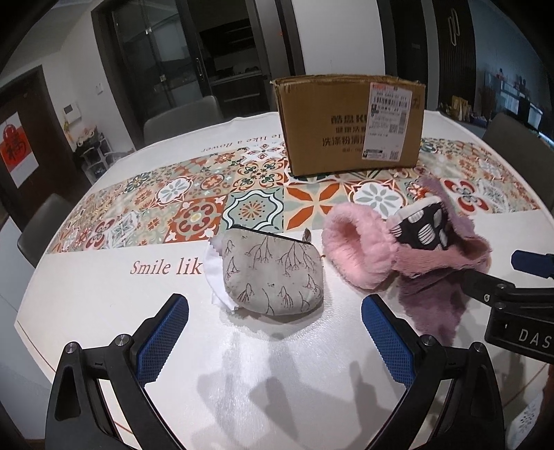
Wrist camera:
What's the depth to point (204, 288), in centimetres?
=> 22.1 centimetres
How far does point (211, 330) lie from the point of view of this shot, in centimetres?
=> 18.6 centimetres
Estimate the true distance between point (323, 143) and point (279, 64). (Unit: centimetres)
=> 145.1 centimetres
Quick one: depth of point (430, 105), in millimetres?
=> 1743 millimetres
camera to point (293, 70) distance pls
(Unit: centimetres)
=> 112.8 centimetres
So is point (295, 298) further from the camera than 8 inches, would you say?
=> No
